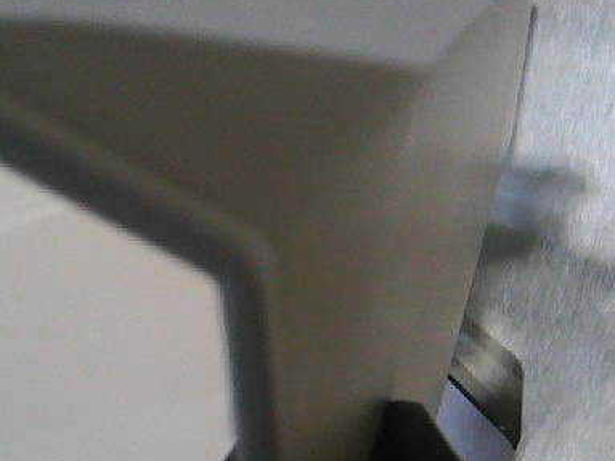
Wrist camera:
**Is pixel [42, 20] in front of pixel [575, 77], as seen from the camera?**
yep

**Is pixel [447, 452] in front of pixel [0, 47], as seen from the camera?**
nope

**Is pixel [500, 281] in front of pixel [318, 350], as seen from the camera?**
nope

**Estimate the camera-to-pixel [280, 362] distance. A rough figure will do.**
7 cm

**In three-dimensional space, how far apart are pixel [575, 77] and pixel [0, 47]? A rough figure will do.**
66 cm

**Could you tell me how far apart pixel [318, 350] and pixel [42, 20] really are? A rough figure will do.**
4 cm

